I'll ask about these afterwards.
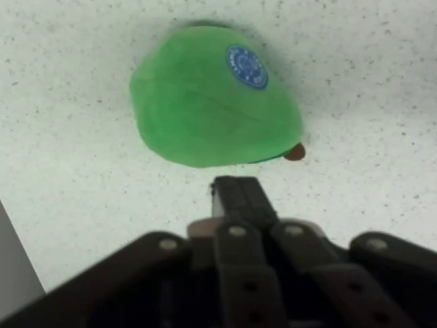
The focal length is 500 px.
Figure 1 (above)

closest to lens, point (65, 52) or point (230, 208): Point (230, 208).
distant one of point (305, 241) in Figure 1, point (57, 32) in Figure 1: Point (57, 32) in Figure 1.
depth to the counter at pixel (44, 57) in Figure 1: 27.0 centimetres.
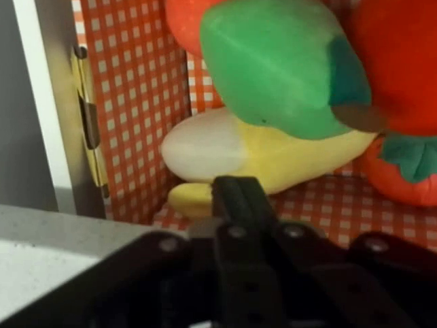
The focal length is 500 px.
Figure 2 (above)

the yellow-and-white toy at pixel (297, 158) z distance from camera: 27.6 centimetres.
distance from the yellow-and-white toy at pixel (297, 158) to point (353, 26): 7.4 centimetres.
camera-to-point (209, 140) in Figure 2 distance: 28.5 centimetres.
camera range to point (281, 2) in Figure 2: 21.8 centimetres.
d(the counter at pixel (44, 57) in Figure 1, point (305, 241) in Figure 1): 20.1 centimetres.
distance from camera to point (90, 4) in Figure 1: 24.1 centimetres.
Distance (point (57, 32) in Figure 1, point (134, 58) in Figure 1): 4.4 centimetres.
